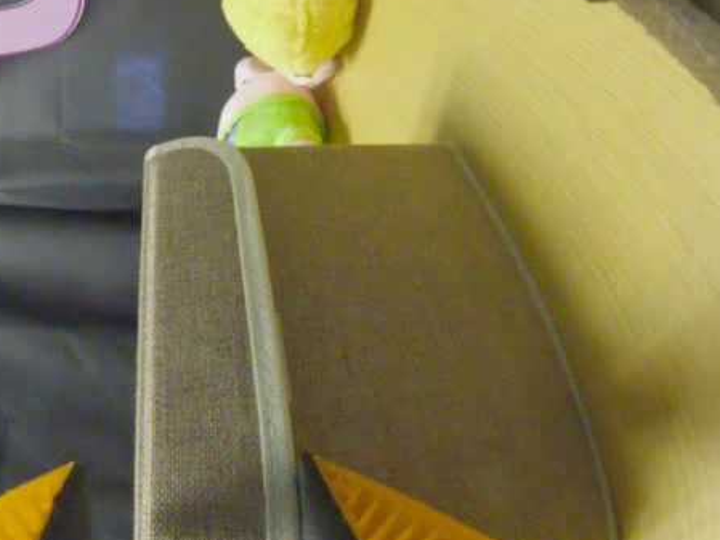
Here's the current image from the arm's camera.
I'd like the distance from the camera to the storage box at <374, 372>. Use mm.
192 mm
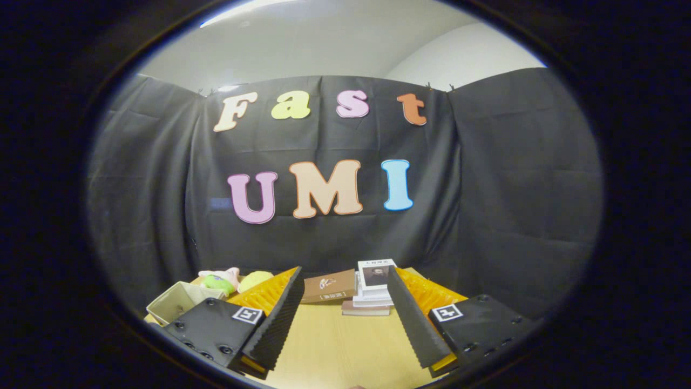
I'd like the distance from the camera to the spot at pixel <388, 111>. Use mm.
937 mm
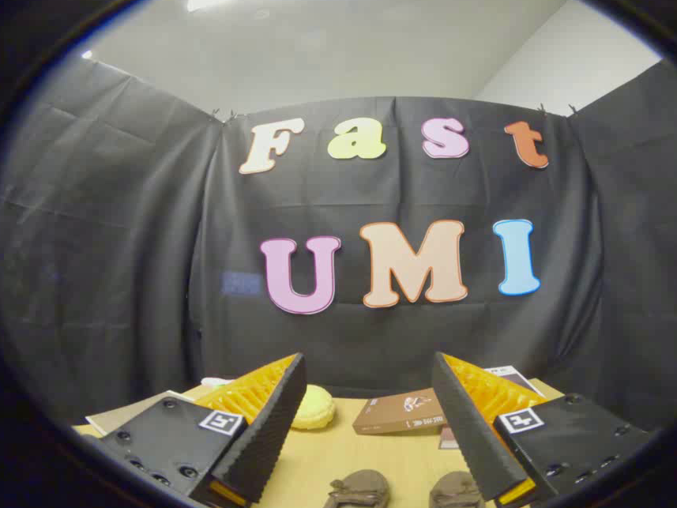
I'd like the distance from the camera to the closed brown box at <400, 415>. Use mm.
483 mm
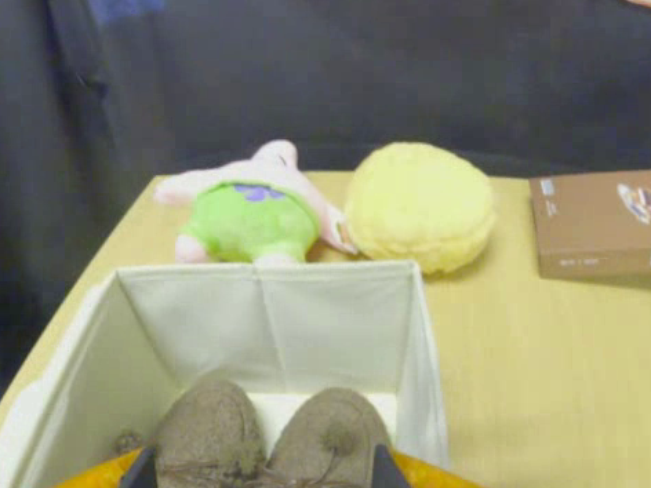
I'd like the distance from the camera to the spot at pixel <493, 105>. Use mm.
697 mm
